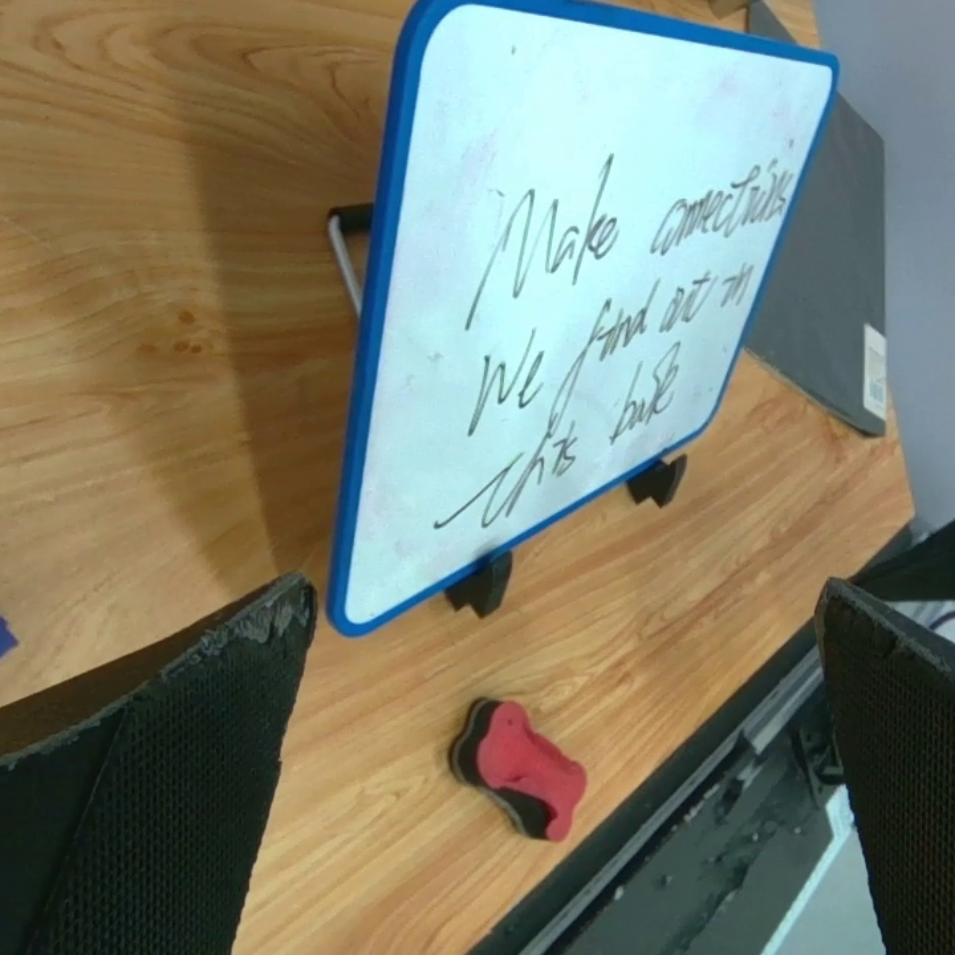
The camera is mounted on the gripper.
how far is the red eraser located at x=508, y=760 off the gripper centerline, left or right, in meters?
0.024 meters left to line up with the red eraser located at x=508, y=760.
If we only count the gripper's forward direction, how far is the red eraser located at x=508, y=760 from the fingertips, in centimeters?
The red eraser located at x=508, y=760 is 6.6 centimeters ahead.
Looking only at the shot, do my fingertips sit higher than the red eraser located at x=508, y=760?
Yes.
